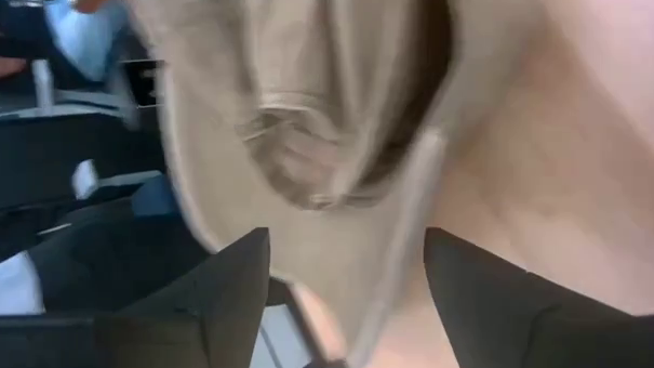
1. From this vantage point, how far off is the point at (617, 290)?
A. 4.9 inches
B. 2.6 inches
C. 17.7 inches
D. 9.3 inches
A. 4.9 inches
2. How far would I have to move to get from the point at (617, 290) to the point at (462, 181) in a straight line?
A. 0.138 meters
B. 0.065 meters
B. 0.065 meters
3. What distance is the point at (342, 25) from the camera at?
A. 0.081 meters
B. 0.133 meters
B. 0.133 meters
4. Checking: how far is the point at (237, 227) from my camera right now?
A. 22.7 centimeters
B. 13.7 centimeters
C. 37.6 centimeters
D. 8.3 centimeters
A. 22.7 centimeters
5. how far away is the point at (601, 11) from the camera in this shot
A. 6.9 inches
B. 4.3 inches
B. 4.3 inches
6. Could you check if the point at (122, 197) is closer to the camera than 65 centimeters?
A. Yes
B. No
B. No
